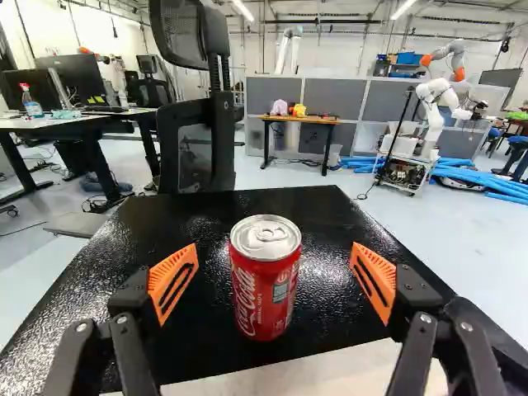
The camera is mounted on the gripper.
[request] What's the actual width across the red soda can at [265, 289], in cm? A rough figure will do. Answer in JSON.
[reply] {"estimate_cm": 5}
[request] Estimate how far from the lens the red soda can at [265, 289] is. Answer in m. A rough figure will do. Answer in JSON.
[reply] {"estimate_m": 0.14}
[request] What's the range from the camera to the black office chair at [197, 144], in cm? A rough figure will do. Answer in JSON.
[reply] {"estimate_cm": 57}
